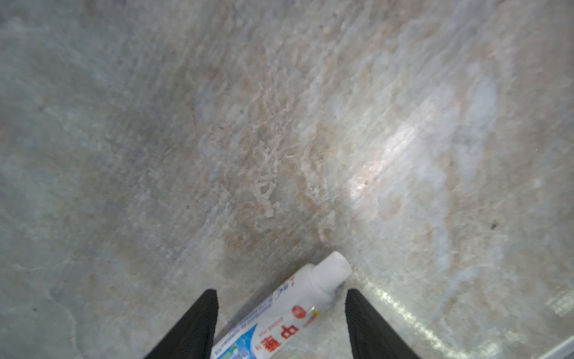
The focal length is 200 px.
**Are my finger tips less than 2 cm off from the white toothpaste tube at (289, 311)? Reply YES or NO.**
YES.

